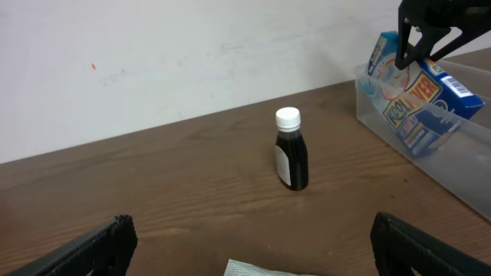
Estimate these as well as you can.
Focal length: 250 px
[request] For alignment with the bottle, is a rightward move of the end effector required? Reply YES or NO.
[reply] YES
